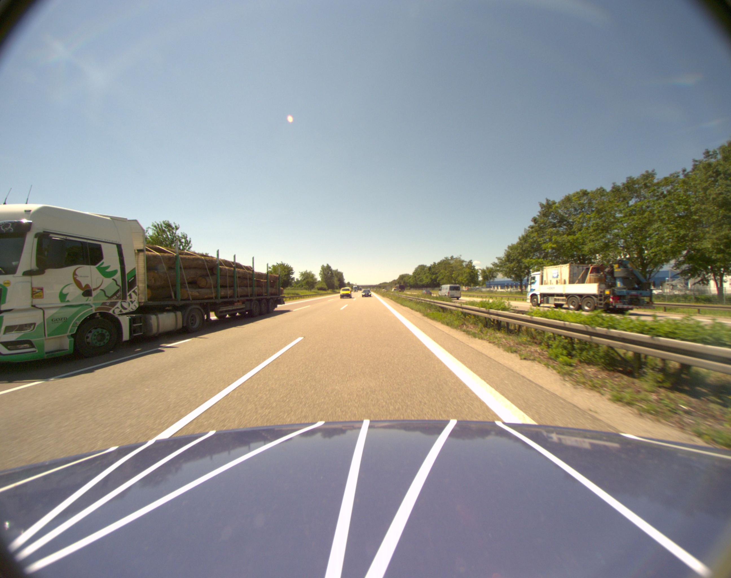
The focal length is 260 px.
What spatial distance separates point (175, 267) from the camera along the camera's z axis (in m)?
9.98

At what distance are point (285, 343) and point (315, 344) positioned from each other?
1.05 m

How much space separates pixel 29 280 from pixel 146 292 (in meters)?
2.78

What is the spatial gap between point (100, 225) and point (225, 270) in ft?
19.1

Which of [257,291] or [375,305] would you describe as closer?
[257,291]

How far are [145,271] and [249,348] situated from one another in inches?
169

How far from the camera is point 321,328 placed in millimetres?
11148

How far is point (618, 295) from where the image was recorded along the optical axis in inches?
633

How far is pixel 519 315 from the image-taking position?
8071 mm

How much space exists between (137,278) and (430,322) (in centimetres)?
1107

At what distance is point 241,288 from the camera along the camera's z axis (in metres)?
15.0

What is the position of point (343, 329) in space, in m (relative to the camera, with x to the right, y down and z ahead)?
(-0.98, 1.56, 10.64)

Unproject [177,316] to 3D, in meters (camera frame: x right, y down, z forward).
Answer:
(-6.91, 0.91, 9.37)

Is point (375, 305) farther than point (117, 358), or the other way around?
point (375, 305)

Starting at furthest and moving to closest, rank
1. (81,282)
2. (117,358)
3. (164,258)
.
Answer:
1. (164,258)
2. (117,358)
3. (81,282)

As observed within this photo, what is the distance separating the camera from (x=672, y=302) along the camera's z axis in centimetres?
1416

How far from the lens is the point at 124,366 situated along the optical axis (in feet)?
20.2

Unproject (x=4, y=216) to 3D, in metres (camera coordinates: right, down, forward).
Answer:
(-8.41, -1.75, 5.95)

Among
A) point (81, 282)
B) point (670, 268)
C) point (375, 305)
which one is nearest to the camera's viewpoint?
point (81, 282)

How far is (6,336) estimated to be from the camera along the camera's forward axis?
223 inches

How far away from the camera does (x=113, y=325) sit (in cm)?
709

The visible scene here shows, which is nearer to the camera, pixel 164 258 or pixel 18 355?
pixel 18 355

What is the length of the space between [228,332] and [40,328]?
18.4 feet
